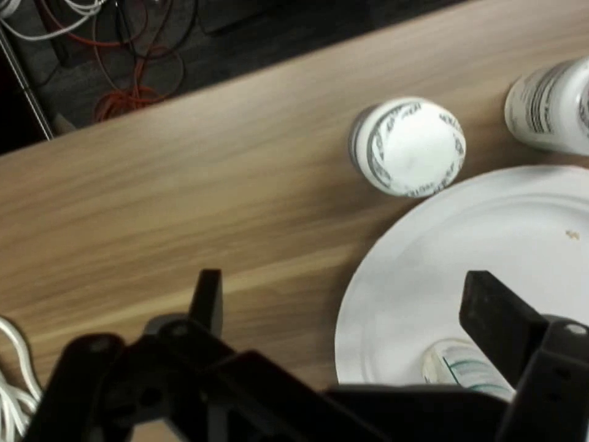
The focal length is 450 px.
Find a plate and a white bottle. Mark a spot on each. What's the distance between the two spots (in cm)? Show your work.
Plate: at (544, 224), depth ≈ 26.2 cm
White bottle: at (577, 105), depth ≈ 19.6 cm
Difference in the image plane ≈ 5.9 cm
Depth difference = 26.2 - 19.6 = 6.6 cm
Straight-line distance = √(difference in the image plane² + depth difference²) = √(5.9² + 6.6²) = 8.9 cm
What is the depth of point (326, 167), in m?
0.28
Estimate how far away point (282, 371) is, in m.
0.09
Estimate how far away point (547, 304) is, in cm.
28.6
